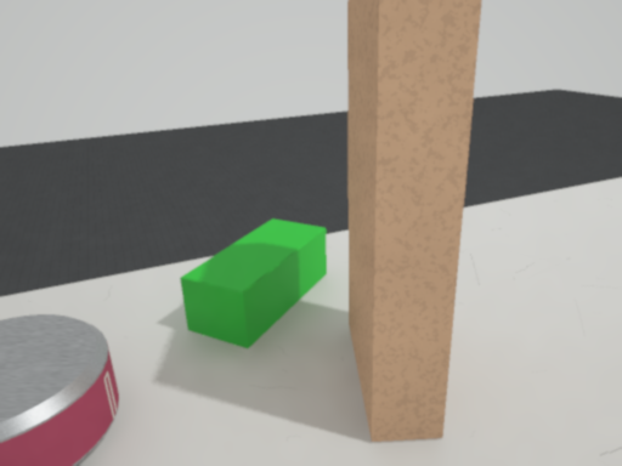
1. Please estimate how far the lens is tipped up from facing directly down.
67 deg
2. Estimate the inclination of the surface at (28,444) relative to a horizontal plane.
90 deg
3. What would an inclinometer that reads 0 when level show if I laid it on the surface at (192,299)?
90 deg
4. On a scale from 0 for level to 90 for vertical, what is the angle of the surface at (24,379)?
0 deg
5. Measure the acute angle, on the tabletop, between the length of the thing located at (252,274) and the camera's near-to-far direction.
29 deg
